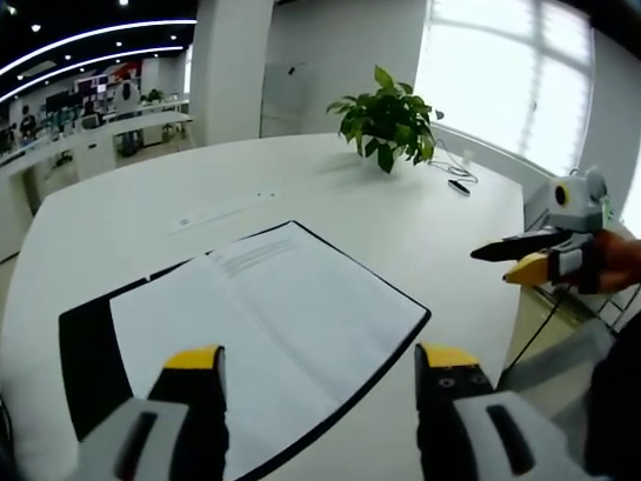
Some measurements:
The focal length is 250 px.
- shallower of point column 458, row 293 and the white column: point column 458, row 293
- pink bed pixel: pink bed not found
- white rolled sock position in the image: no white rolled sock in view
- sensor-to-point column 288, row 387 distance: 8.7 in
